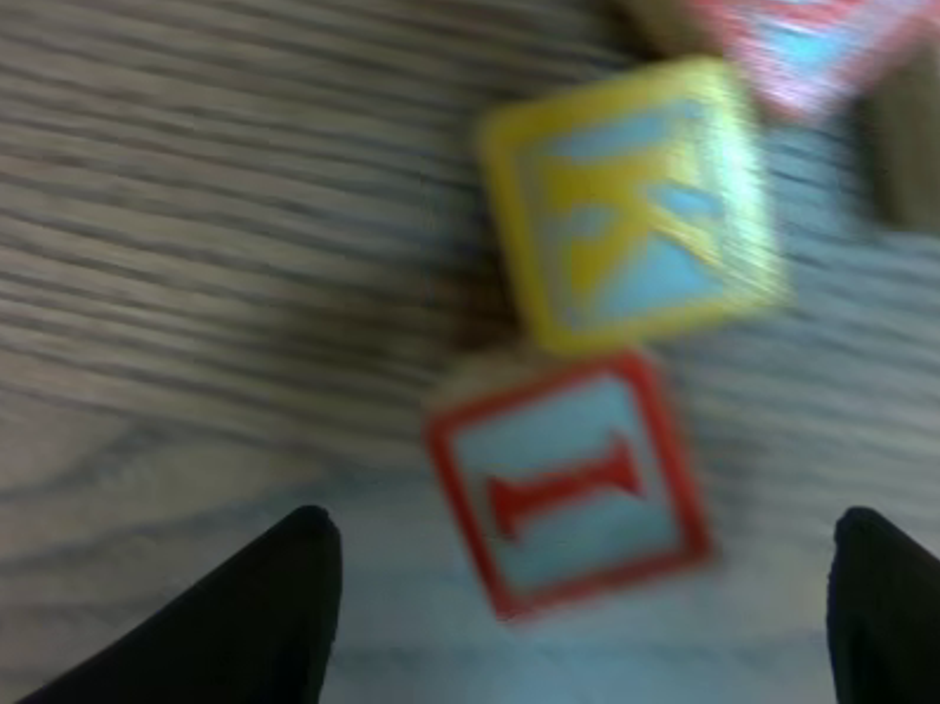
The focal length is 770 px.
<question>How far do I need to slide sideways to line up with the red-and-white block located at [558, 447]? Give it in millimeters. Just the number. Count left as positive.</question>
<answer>1</answer>
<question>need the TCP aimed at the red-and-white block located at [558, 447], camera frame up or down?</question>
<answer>up</answer>
